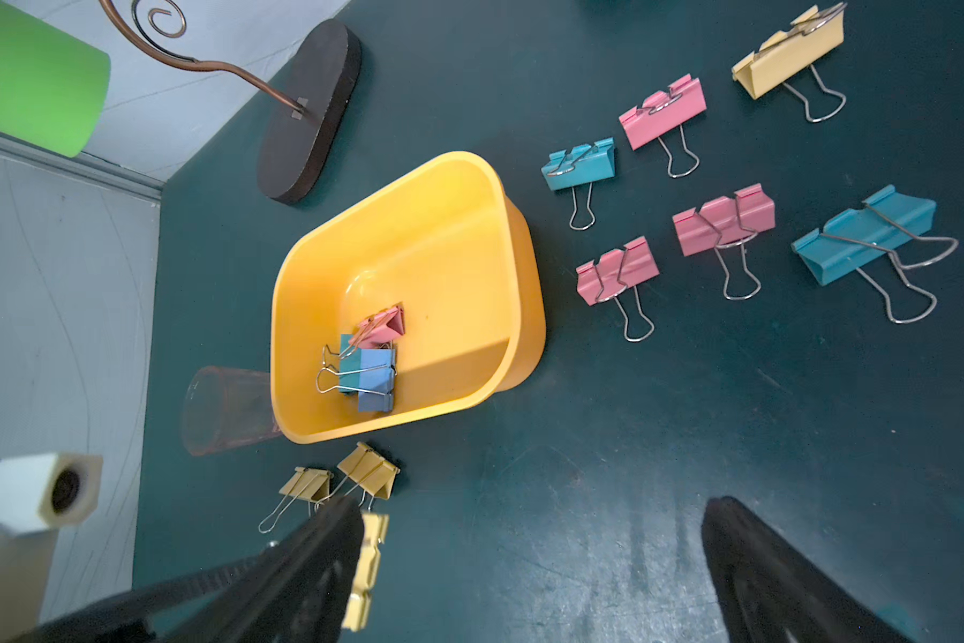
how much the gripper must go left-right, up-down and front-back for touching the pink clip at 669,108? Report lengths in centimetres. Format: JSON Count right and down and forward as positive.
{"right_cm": 9.6, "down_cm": -9.5, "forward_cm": 21.3}
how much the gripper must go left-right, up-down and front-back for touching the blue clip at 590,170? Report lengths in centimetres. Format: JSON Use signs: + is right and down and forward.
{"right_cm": 4.7, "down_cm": -5.8, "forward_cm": 21.7}
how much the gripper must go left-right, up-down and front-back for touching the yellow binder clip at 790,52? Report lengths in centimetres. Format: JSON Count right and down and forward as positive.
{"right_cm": 15.9, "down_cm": -12.3, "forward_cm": 19.9}
